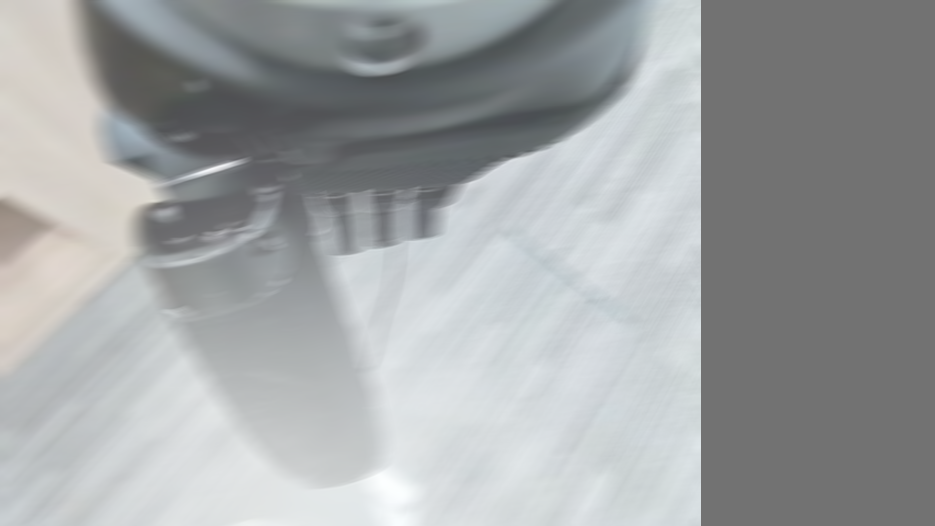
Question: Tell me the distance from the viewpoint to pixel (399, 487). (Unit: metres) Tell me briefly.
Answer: Depth: 0.495 m.

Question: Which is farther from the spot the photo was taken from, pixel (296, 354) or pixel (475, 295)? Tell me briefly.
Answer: Pixel (475, 295).

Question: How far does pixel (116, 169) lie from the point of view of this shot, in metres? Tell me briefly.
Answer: It's 0.422 m away.

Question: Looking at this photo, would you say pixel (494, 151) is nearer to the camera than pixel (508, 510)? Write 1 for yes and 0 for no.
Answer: 1

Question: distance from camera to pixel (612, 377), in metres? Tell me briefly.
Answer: The camera is 0.549 m from pixel (612, 377).

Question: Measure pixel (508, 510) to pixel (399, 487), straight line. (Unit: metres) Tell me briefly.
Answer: 0.165 m

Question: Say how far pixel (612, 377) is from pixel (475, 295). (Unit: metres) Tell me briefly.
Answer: My estimate is 0.256 m.

